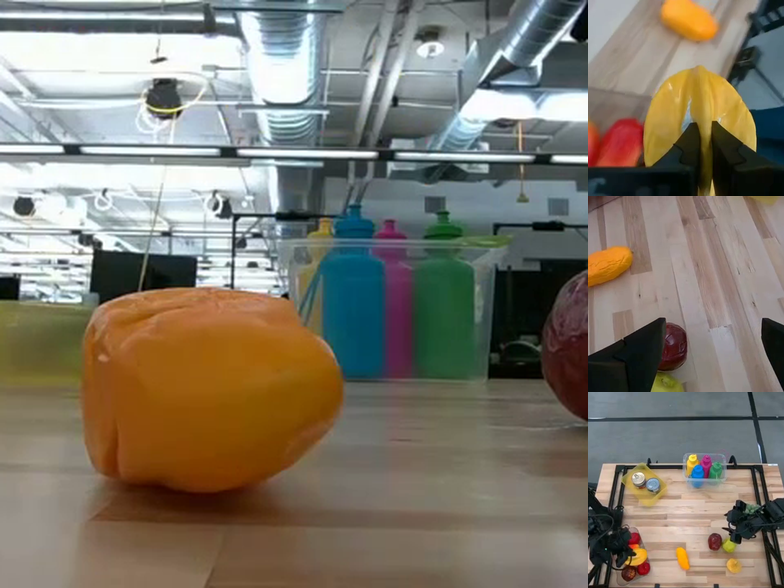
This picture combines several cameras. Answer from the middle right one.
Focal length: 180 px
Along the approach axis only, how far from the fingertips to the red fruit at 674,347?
about 122 mm
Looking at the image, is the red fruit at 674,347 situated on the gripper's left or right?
left
